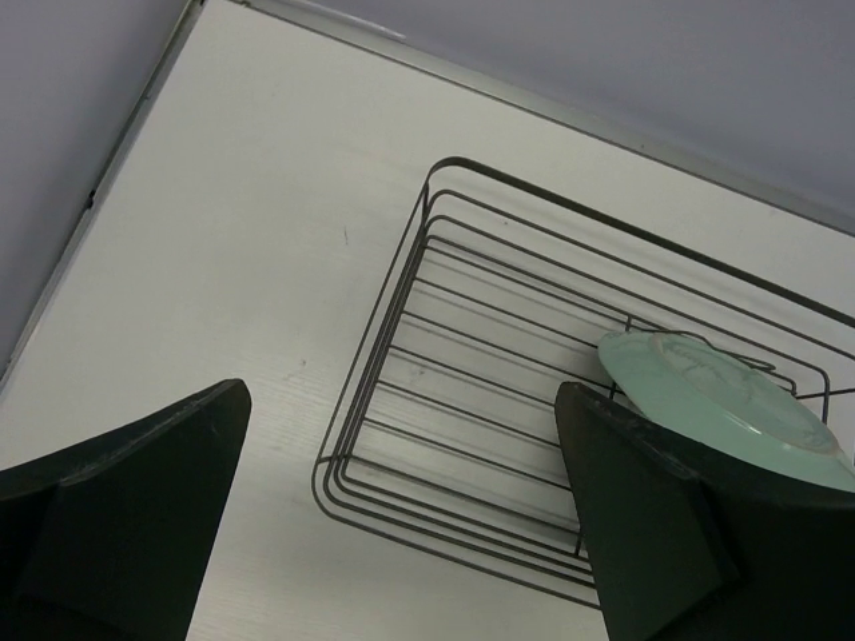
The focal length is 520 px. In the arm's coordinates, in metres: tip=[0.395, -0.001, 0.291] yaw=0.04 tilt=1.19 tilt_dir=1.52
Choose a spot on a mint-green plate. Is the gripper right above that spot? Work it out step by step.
Mint-green plate: at (684, 383)
Where the gripper would land: (342, 450)
Error right in the image ≈ 0.212 m
Error up in the image ≈ 0.039 m
Image right, in the arm's axes = (cos(yaw), sin(yaw)) = (cos(0.04), sin(0.04)) = (0.999, 0.040)
Image up, in the arm's axes = (-sin(yaw), cos(yaw)) = (-0.040, 0.999)
Move = error right × image right + error up × image up = 0.212 × (0.999, 0.040) + 0.039 × (-0.040, 0.999) = (0.210, 0.047) m
Goal = tip + move = (0.395, -0.001) + (0.210, 0.047) = (0.605, 0.046) m
Length of the move = √(0.210² + 0.047²) = 0.215 m
Lined up (within 0.02 m)? 0.215 ≥ 0.02, so no
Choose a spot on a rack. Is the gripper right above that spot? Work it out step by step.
Rack: at (509, 279)
Where the gripper would land: (342, 450)
Error right in the image ≈ 0.141 m
Error up in the image ≈ 0.151 m
Image right, in the arm's axes = (cos(yaw), sin(yaw)) = (cos(0.04), sin(0.04)) = (0.999, 0.040)
Image up, in the arm's axes = (-sin(yaw), cos(yaw)) = (-0.040, 0.999)
Move = error right × image right + error up × image up = 0.141 × (0.999, 0.040) + 0.151 × (-0.040, 0.999) = (0.135, 0.156) m
Goal = tip + move = (0.395, -0.001) + (0.135, 0.156) = (0.530, 0.155) m
Length of the move = √(0.135² + 0.156²) = 0.206 m
Lined up (within 0.02 m)? 0.206 ≥ 0.02, so no
